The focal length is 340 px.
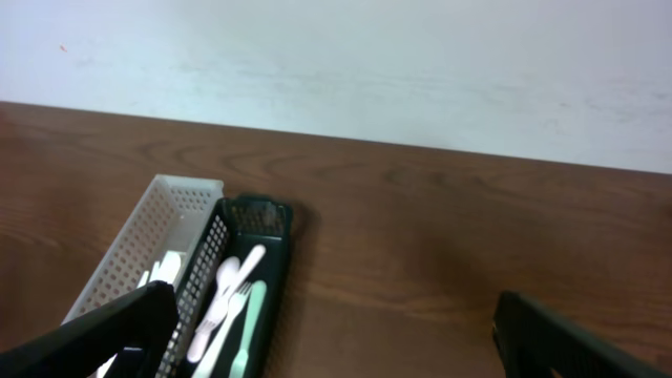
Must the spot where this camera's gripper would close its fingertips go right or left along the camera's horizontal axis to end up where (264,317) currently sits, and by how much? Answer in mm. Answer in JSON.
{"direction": "left", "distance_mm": 92}

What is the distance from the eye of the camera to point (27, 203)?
26.15 inches

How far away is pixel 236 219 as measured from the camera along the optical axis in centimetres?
56.0

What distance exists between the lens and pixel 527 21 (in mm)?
483

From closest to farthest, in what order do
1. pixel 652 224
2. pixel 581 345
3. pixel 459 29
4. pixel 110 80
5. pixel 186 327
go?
1. pixel 581 345
2. pixel 186 327
3. pixel 459 29
4. pixel 652 224
5. pixel 110 80

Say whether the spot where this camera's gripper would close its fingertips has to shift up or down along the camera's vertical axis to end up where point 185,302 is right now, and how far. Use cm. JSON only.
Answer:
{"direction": "down", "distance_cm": 12.2}

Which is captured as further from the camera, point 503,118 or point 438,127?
point 438,127

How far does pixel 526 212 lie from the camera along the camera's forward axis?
0.589m

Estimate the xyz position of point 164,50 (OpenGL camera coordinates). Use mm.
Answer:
(-327, 265, -656)

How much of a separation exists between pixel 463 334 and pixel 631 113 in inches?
17.96

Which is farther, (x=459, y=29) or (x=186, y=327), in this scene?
(x=459, y=29)

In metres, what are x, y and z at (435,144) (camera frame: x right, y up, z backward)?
(0.208, 0.088, -0.693)

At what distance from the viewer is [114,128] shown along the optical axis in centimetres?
79.7

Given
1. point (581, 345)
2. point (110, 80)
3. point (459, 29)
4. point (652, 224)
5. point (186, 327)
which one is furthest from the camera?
point (110, 80)

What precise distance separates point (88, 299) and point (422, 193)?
0.540 m

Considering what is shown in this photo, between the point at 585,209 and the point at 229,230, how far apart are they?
0.611m

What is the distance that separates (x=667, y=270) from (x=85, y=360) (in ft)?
2.343

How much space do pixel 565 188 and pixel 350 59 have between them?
45.4 centimetres

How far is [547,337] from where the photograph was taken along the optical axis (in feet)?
0.240

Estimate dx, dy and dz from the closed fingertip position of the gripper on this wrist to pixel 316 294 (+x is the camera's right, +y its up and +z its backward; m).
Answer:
(-0.025, -0.128, -0.424)

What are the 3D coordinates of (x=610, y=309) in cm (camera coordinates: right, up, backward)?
(39.5, -17.3, -47.9)

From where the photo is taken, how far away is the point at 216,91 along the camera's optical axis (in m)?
0.709

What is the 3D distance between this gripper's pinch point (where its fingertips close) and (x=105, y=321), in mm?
54

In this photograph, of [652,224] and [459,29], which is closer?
[459,29]

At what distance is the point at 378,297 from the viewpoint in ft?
1.673

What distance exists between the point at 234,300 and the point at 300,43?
433 millimetres

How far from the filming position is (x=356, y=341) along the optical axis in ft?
1.548
